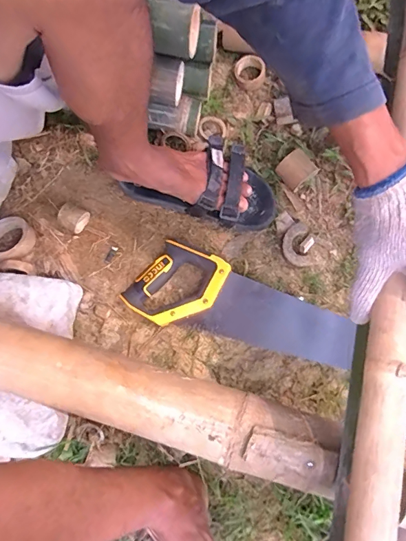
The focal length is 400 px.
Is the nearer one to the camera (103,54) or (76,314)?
(103,54)

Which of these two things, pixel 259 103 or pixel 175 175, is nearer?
pixel 175 175

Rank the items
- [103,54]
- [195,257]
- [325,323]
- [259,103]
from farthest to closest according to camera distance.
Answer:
[259,103], [195,257], [325,323], [103,54]

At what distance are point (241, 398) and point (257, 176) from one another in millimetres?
376

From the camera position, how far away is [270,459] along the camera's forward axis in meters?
0.443

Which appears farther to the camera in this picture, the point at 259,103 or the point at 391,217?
the point at 259,103

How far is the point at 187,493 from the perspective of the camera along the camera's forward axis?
0.529 m

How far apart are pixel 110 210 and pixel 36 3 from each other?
48.1cm

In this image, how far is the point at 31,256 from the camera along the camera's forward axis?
665mm

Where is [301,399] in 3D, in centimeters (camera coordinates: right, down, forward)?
(15.1, 19.7, 60.7)

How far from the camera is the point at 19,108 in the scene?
0.399 meters

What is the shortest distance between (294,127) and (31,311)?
1.781 feet

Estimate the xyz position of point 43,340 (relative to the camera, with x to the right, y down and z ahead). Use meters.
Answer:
(-0.207, 0.091, 0.516)

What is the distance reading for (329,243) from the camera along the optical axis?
2.223 feet

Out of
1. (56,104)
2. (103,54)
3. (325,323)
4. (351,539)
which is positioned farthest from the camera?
(325,323)

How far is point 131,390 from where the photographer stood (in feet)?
1.571

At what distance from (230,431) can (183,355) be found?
0.587 feet

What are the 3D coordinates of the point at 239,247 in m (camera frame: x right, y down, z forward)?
(0.063, -0.039, 0.676)

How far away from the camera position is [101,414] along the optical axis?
482 mm

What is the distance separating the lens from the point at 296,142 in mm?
703

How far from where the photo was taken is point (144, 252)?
0.697m

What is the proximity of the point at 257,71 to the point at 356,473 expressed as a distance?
672 mm

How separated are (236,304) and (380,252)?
28.8cm
